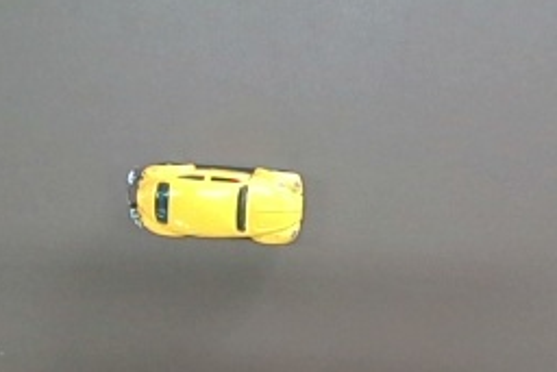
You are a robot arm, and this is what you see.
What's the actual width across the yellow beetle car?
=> 4.6 cm
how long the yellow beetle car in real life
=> 11.0 cm
